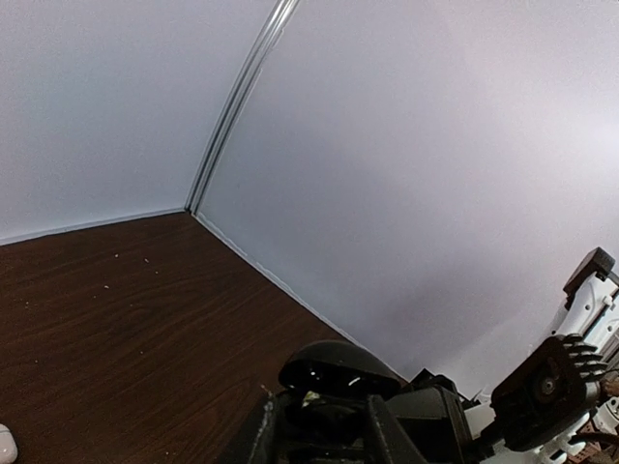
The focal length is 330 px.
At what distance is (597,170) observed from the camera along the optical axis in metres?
0.455

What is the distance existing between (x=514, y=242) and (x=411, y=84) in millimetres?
367

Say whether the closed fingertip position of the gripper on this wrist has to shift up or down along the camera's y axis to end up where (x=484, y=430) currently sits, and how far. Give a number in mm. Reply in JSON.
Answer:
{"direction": "down", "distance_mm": 43}

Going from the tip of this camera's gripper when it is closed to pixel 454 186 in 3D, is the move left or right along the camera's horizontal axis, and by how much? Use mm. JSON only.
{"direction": "right", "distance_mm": 259}

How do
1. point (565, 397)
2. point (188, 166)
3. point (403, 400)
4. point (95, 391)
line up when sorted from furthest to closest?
point (188, 166), point (95, 391), point (403, 400), point (565, 397)

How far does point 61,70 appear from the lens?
336 millimetres

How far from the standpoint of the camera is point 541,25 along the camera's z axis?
44.0 centimetres

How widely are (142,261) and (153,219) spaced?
16.1 centimetres

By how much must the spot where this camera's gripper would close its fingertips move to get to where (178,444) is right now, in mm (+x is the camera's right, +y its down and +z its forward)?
(-162, 181, 210)

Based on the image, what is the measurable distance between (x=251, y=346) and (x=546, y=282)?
569 millimetres

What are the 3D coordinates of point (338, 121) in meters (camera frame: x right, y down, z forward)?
(0.042, -0.252, 0.647)

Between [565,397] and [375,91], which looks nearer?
[565,397]

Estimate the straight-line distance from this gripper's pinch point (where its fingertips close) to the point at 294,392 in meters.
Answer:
0.014

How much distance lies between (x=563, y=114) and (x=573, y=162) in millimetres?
94

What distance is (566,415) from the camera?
0.287ft

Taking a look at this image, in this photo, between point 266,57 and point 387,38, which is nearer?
point 387,38

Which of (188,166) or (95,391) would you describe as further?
(188,166)

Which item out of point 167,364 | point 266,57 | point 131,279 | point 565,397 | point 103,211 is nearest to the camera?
point 565,397

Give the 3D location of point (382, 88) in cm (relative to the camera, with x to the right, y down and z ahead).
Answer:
(13.0, -31.0, 59.9)

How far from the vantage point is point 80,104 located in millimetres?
403

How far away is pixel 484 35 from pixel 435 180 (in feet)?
1.050

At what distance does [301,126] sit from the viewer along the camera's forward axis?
2.235 ft

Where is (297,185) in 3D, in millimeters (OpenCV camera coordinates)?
(-45, -125, 710)

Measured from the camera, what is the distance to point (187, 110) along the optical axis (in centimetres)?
62.4

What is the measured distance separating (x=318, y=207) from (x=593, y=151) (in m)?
0.588

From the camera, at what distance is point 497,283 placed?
575 millimetres

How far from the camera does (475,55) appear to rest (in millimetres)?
512
